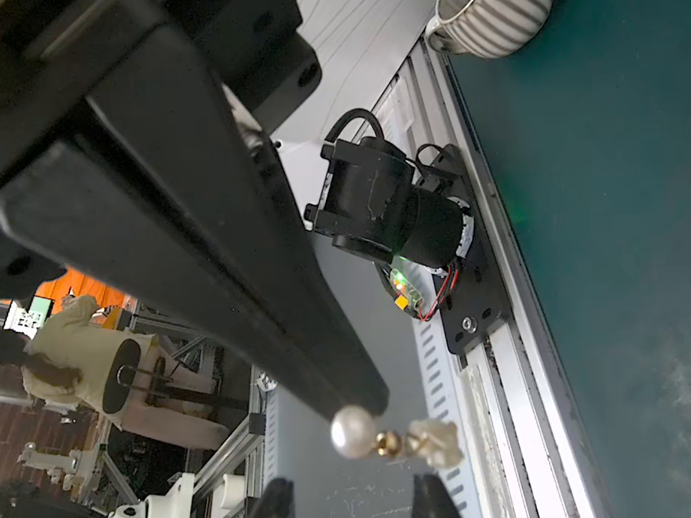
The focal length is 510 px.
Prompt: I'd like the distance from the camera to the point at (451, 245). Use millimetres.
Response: 440 millimetres

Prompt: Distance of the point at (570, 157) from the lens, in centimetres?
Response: 37.9 centimetres

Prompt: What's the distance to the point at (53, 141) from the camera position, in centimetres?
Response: 8.6 centimetres

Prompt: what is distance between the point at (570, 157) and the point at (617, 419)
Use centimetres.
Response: 17.5 centimetres

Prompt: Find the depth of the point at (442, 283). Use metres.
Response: 0.459 metres

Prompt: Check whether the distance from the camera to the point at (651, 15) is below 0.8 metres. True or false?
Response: True

